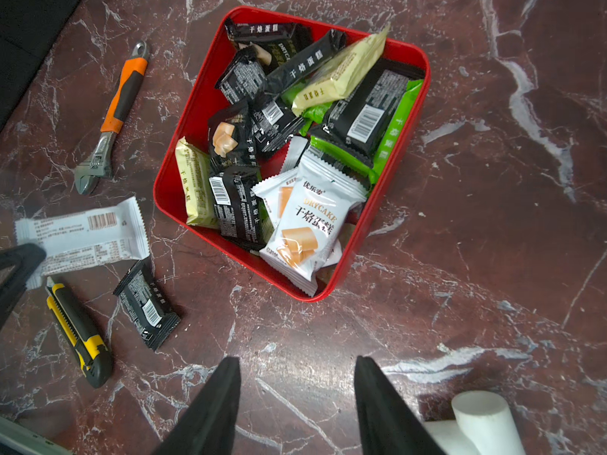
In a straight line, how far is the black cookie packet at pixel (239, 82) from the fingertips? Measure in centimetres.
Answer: 23.3 cm
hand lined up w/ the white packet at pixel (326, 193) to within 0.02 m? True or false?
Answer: false
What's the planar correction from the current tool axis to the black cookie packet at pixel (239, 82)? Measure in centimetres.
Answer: left 5.4 cm / up 9.1 cm
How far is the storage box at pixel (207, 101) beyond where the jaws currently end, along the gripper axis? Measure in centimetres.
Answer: 21.0 cm
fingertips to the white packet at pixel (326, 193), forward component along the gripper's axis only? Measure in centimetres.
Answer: 11.2 cm
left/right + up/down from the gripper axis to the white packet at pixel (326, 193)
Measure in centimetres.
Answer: right 2.0 cm / up 2.4 cm
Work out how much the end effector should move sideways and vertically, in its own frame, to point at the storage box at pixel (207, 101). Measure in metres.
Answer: left 0.088 m / up 0.076 m
